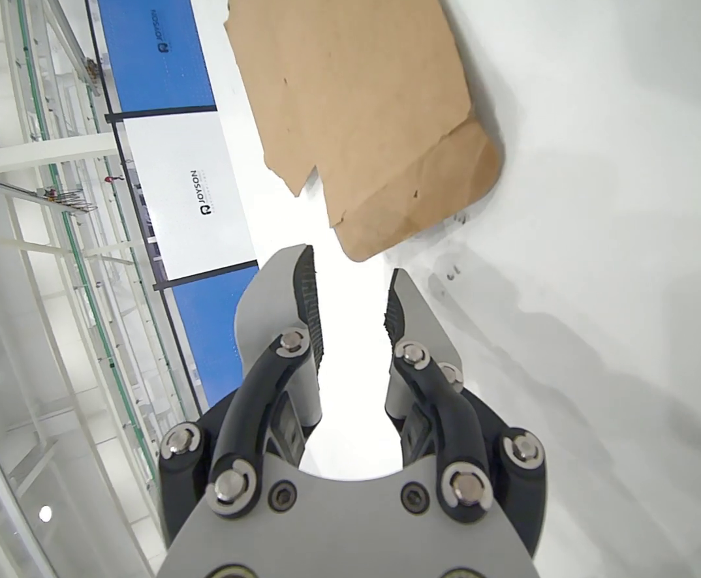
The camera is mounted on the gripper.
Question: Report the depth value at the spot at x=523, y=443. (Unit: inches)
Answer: 2.8 in

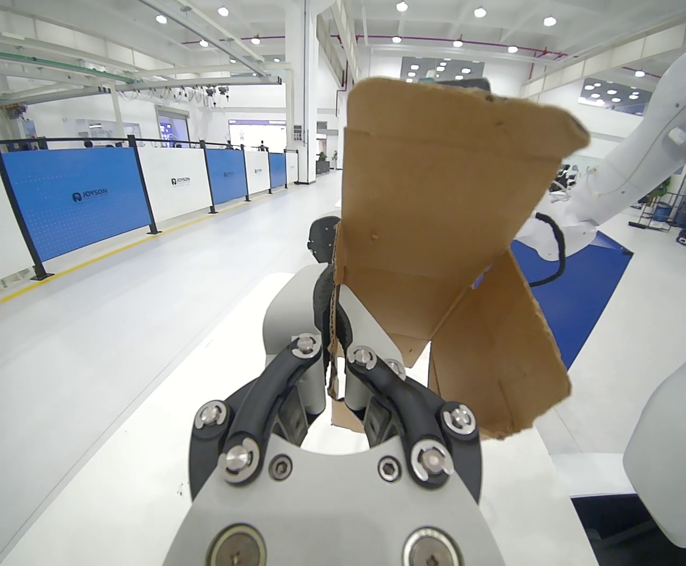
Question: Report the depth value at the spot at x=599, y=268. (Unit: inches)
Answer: 33.6 in

